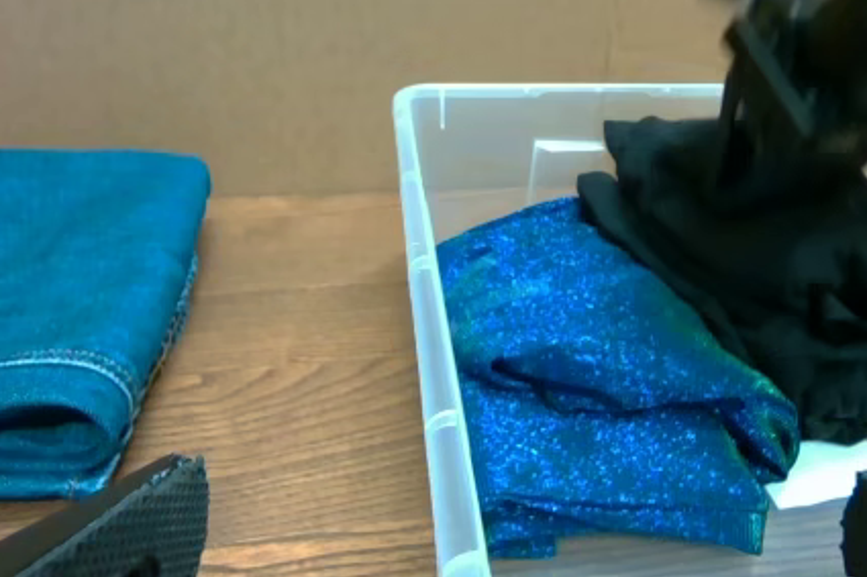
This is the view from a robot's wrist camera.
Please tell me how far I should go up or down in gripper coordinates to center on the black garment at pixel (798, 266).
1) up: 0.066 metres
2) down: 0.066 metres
2) down: 0.066 metres
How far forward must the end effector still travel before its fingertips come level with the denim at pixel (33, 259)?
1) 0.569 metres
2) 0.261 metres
2) 0.261 metres
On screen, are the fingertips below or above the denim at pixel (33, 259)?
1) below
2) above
1) below
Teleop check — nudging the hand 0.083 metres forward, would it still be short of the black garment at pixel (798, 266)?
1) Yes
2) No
1) Yes
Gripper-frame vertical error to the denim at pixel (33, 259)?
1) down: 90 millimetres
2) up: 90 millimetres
1) down: 90 millimetres
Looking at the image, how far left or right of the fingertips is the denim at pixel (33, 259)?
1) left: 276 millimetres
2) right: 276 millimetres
1) left: 276 millimetres
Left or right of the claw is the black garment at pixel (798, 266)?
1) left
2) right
2) right
